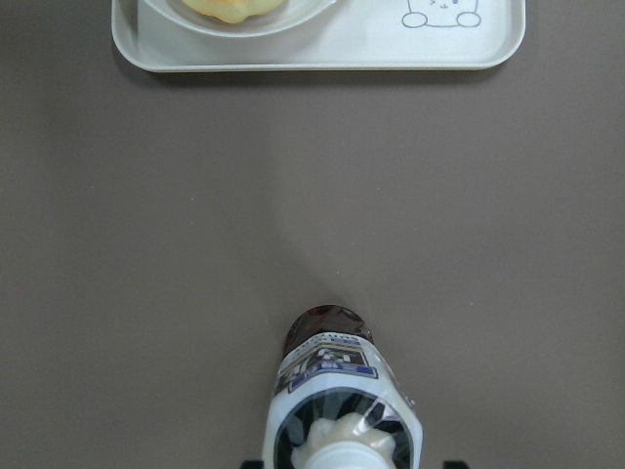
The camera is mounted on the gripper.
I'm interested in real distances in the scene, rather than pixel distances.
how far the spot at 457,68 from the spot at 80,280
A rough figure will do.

Approximately 326 mm.

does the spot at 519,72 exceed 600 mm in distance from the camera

Nope.

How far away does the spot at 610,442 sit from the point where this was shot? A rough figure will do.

Approximately 338 mm.

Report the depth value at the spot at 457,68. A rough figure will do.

Approximately 338 mm.

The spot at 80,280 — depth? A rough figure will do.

Approximately 343 mm.

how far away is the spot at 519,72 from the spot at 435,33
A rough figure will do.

Approximately 71 mm.

